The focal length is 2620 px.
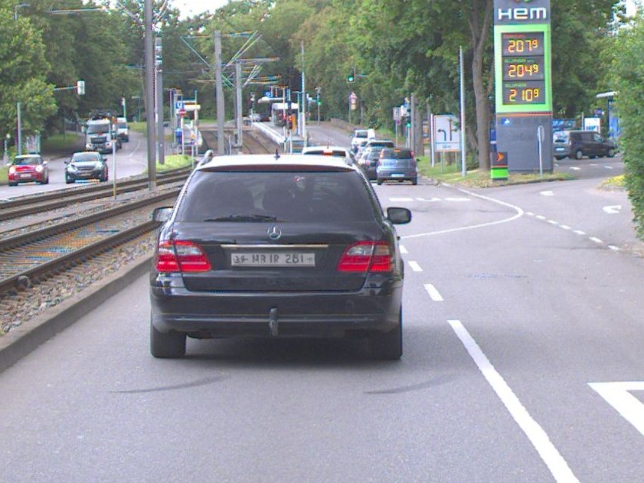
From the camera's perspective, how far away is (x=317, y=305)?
17.3 metres

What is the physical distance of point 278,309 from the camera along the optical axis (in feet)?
56.4

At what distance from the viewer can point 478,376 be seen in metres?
17.8

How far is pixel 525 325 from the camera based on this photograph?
74.2 feet

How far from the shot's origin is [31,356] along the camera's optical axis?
17.9 metres

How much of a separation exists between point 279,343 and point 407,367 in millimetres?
1252

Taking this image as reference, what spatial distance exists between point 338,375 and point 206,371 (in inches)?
35.5

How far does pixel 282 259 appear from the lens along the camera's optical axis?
1720 cm

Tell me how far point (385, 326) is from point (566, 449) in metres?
3.91

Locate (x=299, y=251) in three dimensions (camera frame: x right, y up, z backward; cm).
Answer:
(-15, -6, -1724)

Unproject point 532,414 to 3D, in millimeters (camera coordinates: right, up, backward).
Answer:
(1218, -994, -15198)

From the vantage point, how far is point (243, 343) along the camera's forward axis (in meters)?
17.4

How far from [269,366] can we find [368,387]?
6.03 ft

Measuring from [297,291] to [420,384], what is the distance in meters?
1.01

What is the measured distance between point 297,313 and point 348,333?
0.38 m

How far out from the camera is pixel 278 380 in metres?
17.4

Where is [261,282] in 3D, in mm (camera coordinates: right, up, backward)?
(-397, -263, -17130)

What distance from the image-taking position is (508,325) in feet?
74.2
